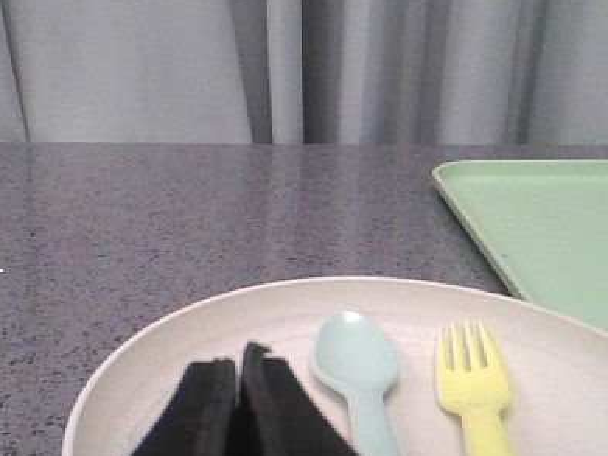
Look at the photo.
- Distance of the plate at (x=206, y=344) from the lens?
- The plate at (x=206, y=344) sits about 292 mm away.
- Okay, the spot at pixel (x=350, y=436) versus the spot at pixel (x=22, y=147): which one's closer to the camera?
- Closer: the spot at pixel (x=350, y=436)
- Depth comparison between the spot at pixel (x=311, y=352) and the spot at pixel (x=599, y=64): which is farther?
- I think the spot at pixel (x=599, y=64).
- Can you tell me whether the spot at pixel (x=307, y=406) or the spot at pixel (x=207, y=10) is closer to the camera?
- Going with the spot at pixel (x=307, y=406).
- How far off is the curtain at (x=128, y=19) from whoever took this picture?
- 599 mm from the camera.
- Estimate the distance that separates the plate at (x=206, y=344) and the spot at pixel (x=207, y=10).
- 378 mm or so.
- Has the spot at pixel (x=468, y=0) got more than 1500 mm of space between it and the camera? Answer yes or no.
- no
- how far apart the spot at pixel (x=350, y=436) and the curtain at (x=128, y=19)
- It's about 441 mm.
